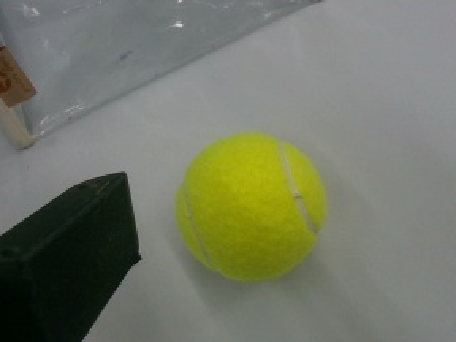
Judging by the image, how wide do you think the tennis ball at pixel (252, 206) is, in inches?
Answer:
Approximately 2.4 in
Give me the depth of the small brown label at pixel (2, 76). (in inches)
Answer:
Approximately 7.4 in
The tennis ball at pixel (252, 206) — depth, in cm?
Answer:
Approximately 13.0 cm
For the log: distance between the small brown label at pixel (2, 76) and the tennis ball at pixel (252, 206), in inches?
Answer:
Approximately 6.6 in
